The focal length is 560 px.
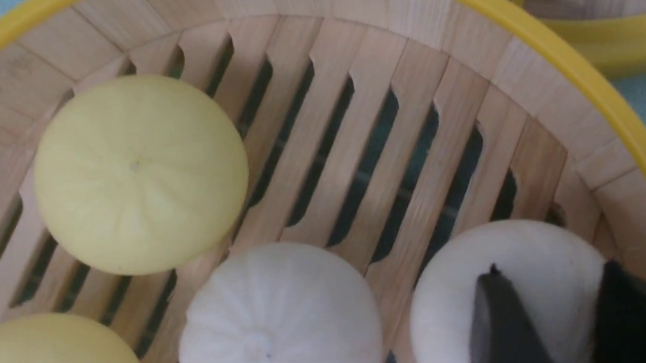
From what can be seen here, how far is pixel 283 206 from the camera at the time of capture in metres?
0.173

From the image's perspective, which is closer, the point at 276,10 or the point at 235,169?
the point at 235,169

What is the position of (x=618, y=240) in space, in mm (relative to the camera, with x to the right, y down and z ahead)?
(83, 17, 157)

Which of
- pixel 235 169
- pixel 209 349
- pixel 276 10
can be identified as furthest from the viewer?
pixel 276 10

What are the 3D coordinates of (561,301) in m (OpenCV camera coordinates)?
(0.052, 0.026, 0.120)

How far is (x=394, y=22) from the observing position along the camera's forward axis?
0.170 m

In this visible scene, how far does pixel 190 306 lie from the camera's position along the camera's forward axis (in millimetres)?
144

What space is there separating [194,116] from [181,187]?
2.0 cm

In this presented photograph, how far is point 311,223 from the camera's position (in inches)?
6.74

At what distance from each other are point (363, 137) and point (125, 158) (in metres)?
0.071

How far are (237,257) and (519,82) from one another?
9.3cm

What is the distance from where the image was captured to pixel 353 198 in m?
0.174

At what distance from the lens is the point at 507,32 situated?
145mm

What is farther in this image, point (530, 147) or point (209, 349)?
point (530, 147)

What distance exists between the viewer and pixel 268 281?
139mm

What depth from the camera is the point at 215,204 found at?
0.149 m

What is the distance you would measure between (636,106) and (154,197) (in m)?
0.156

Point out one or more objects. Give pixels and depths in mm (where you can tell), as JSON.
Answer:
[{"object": "white bun", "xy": [517, 257]}, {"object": "steamer basket", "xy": [603, 103], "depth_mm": 137}]
